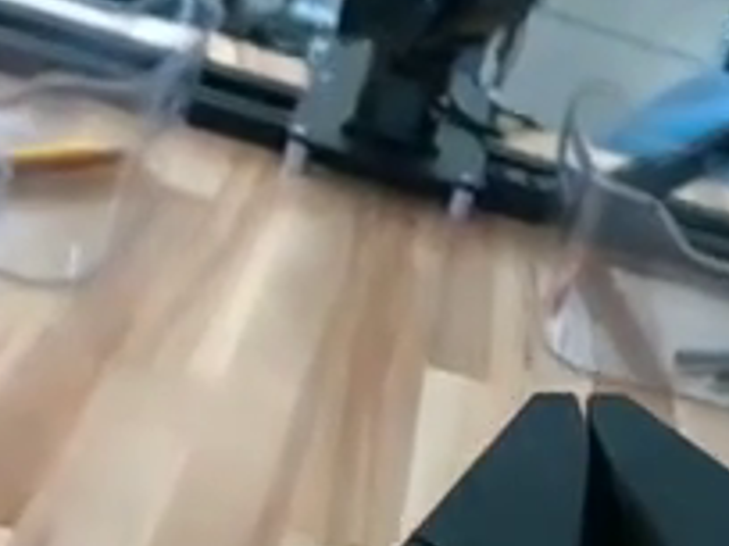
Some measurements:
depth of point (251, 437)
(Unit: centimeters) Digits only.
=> 48.9
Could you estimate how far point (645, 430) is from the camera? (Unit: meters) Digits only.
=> 0.095
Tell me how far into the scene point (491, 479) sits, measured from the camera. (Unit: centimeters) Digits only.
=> 8.5
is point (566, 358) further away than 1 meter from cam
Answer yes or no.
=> No
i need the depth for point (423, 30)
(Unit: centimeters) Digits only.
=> 71.2
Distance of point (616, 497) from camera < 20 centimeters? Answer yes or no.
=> Yes
